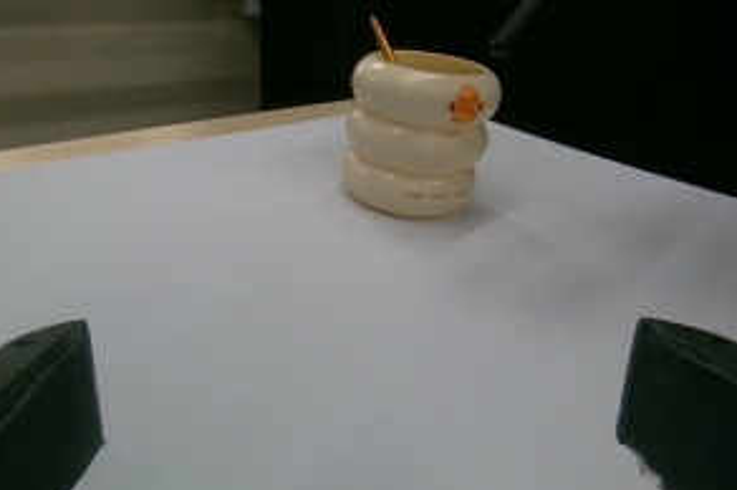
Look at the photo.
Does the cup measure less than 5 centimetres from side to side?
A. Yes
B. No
B
